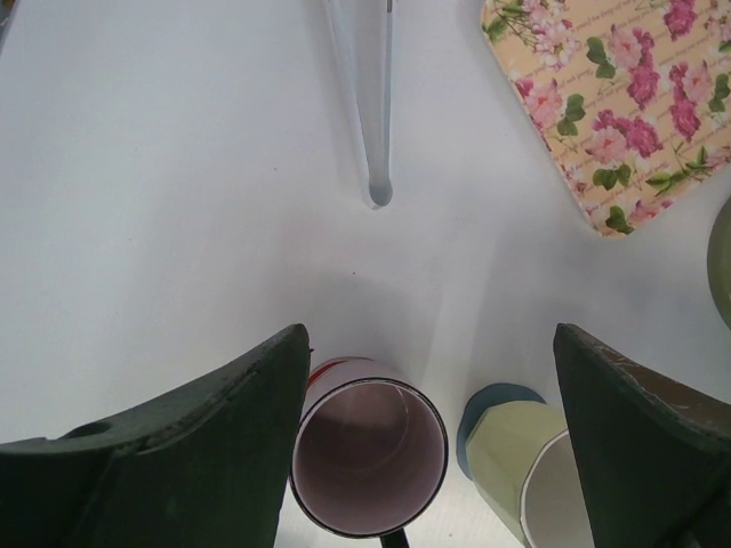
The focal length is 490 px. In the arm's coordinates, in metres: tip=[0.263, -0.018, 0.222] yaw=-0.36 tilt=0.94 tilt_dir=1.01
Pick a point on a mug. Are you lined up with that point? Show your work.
Mug: pixel (369, 462)
Spot straight below the gripper: (360, 308)
Offset right in the image ≈ 0.005 m
Offset up in the image ≈ -0.107 m
Image right, in the arm's axes = (cos(yaw), sin(yaw)) = (cos(-0.36), sin(-0.36)) = (0.936, -0.352)
Image up, in the arm's axes = (-sin(yaw), cos(yaw)) = (0.352, 0.936)
Move = offset right × image right + offset up × image up = 0.005 × (0.936, -0.352) + (-0.107) × (0.352, 0.936) = (-0.033, -0.102) m
New position = tip + move = (0.263, -0.018) + (-0.033, -0.102) = (0.230, -0.120) m
Distance to move = √((-0.033)² + (-0.102)²) = 0.107 m
Lined up (within 0.02 m)? 0.107 ≥ 0.02, so no
